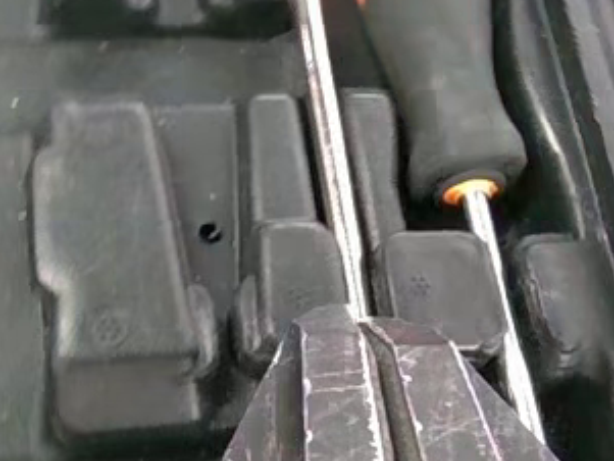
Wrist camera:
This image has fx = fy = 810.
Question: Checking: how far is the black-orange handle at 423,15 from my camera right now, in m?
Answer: 0.138 m

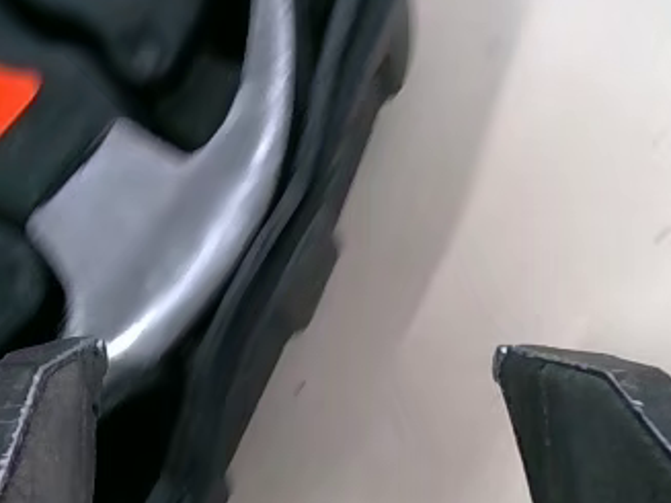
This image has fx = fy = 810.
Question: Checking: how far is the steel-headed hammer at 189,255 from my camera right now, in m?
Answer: 0.117 m

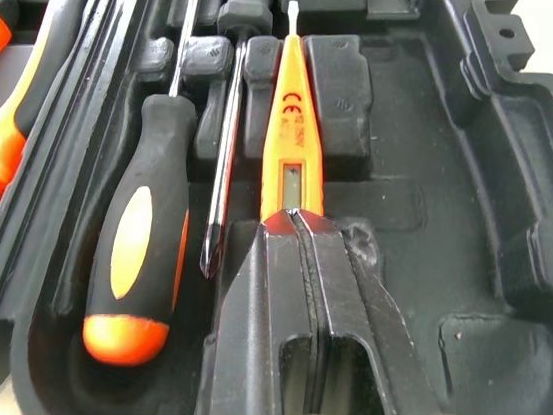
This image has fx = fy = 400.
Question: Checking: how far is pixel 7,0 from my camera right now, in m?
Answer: 0.161 m

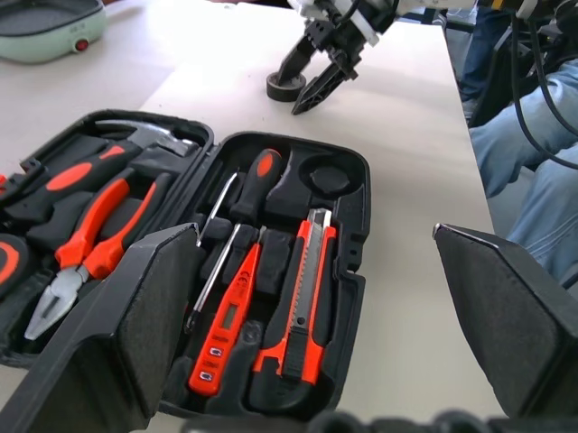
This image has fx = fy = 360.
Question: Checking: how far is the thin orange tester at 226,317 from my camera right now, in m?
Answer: 0.221 m

